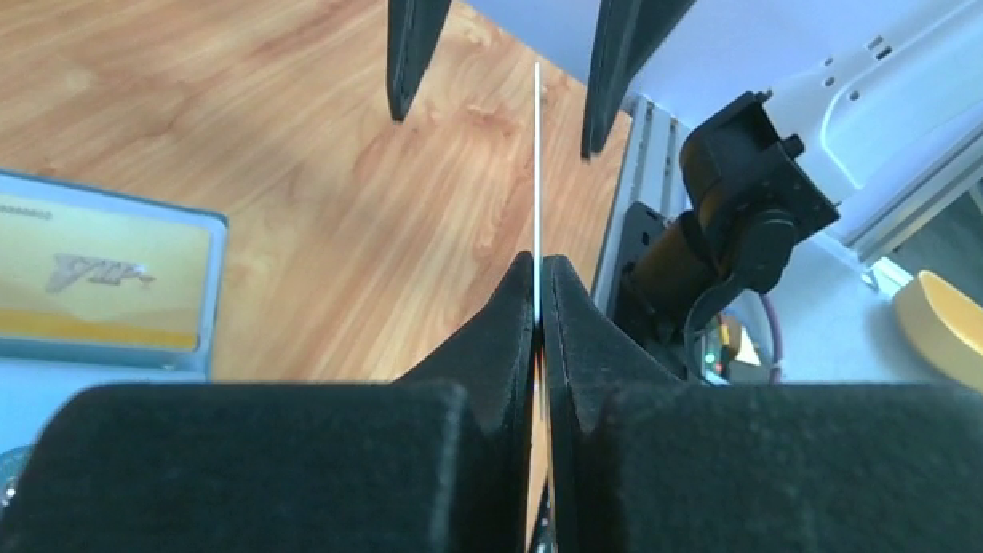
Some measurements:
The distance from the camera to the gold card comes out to 24.5 centimeters.
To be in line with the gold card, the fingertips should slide 18.1 centimeters left.
